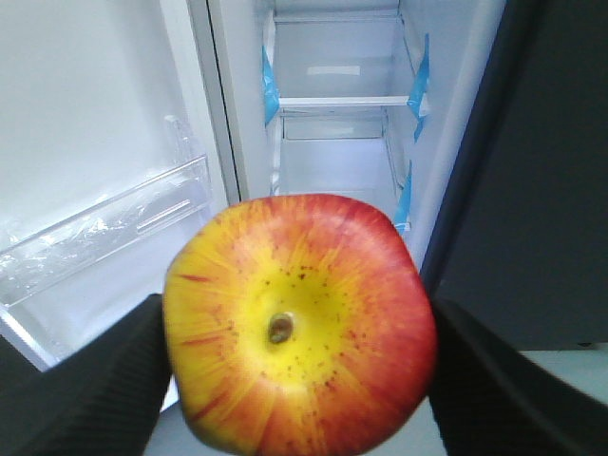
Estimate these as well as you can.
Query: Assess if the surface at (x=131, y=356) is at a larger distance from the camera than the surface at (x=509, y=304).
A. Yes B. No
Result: B. No
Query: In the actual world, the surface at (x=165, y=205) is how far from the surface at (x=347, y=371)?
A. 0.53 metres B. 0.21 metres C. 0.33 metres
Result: A. 0.53 metres
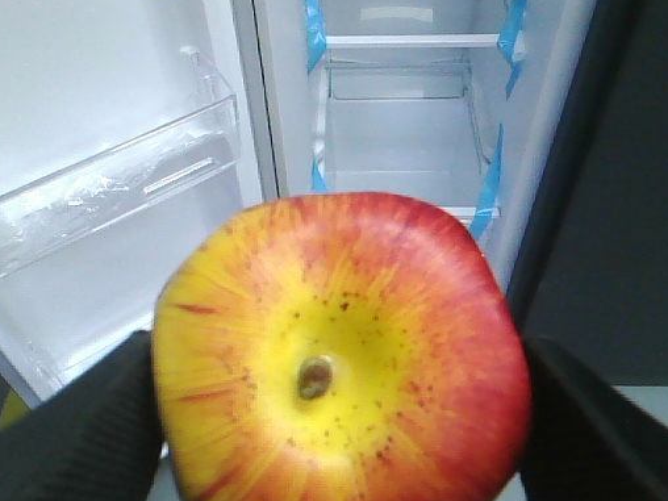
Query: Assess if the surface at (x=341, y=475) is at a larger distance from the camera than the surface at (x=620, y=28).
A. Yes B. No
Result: B. No
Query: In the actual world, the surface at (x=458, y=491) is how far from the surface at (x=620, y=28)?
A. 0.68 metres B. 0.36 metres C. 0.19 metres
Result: A. 0.68 metres
